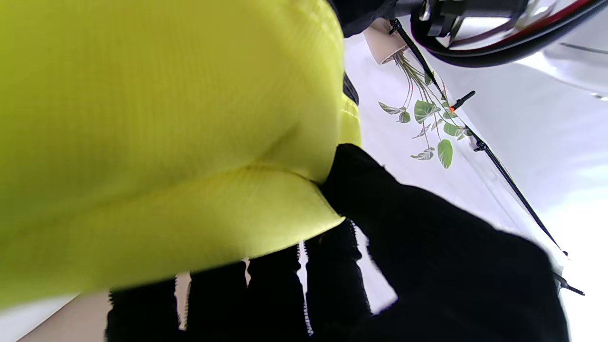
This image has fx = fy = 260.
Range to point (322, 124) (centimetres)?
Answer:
8.0 centimetres
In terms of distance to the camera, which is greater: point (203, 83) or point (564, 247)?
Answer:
point (564, 247)
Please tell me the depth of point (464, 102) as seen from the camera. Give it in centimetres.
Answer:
93.9 centimetres
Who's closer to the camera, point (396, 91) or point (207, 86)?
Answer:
point (207, 86)
